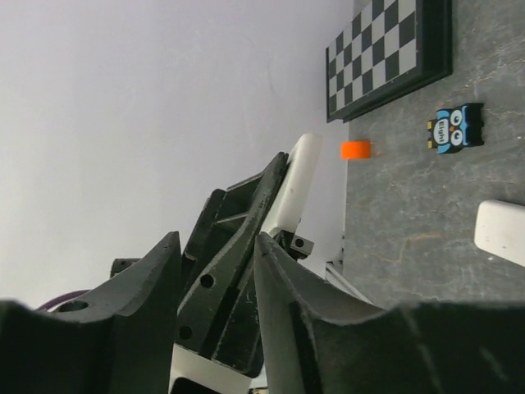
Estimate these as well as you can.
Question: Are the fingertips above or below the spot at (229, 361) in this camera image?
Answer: In the camera image, the fingertips are above the spot at (229, 361).

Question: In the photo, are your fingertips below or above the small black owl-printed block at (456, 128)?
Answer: The fingertips appear below the small black owl-printed block at (456, 128) in the photo.

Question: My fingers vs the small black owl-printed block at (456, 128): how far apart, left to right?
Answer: My estimate is 27.4 centimeters to the right.

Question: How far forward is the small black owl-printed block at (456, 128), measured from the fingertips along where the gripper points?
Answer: I'd say 23.9 centimeters.

